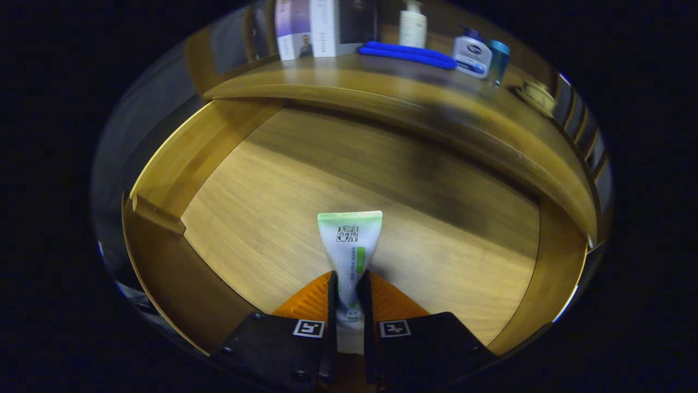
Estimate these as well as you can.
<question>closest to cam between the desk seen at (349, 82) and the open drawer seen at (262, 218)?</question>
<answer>The desk</answer>
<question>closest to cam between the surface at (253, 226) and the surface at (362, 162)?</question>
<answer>The surface at (253, 226)</answer>
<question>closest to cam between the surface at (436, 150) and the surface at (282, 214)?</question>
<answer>The surface at (282, 214)</answer>
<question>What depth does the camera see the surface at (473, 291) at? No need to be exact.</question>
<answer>0.14m</answer>
